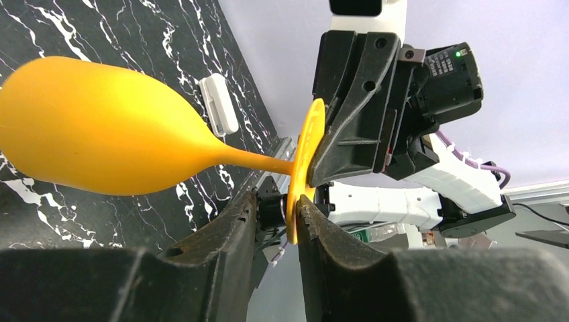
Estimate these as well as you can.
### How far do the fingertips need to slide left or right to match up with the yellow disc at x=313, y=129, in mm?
Best guess: 21 mm right.

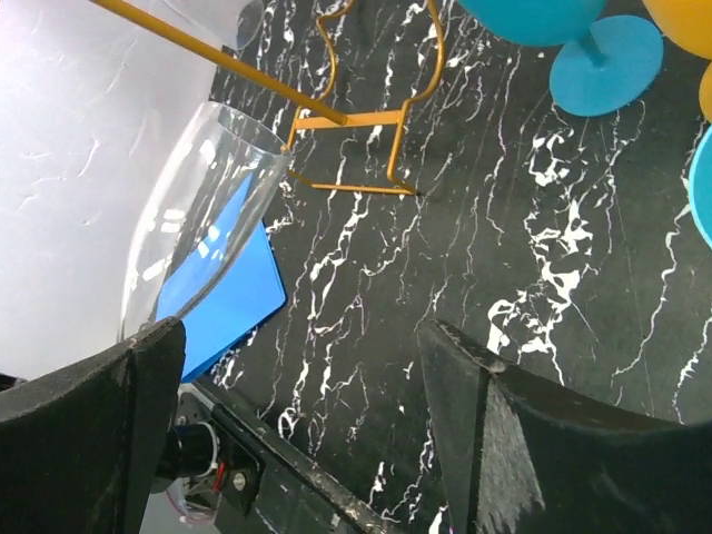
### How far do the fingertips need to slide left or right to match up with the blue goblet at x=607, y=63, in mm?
Best guess: 226 mm right.

